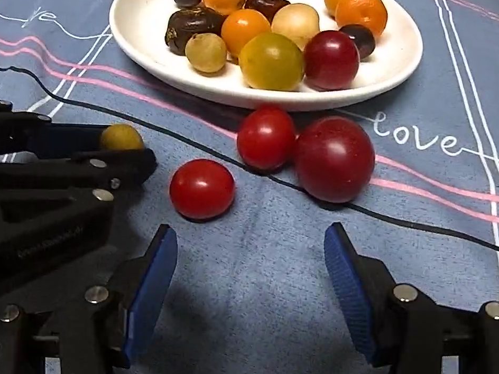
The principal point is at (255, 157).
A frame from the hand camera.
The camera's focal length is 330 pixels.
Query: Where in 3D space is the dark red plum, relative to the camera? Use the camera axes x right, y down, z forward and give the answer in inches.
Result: 1.5, 0.2, 5.7
